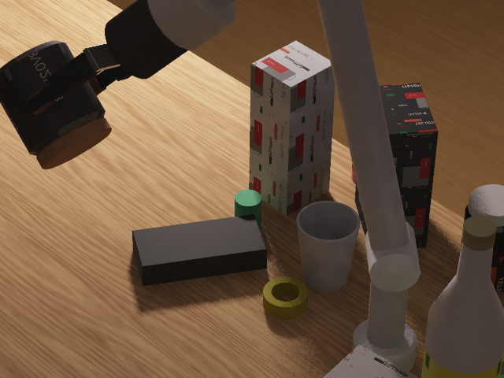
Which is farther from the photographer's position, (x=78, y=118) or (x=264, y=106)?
(x=264, y=106)

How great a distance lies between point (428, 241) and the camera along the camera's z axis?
1932 mm

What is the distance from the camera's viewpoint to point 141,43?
1463 millimetres

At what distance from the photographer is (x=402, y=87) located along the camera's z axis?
188.1 centimetres

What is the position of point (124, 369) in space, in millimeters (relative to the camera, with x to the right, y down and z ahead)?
(-138, 196, 1757)

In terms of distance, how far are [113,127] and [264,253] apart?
336 mm

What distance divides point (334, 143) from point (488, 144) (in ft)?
4.045

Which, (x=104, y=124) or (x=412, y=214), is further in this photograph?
(x=412, y=214)

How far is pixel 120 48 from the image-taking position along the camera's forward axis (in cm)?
147.2

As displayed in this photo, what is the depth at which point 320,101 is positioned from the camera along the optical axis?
6.236ft

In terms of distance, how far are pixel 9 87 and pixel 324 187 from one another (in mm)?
574

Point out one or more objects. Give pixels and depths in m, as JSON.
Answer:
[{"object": "jar", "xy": [60, 120], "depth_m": 1.512}]

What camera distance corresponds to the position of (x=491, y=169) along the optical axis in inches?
125.69

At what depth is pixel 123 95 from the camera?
215.8 cm

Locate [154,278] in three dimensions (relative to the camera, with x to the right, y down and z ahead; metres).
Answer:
(-0.111, 0.102, 1.859)

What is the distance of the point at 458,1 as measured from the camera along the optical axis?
12.075 feet

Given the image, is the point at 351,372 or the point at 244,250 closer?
the point at 351,372

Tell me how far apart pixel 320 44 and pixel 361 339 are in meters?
1.848
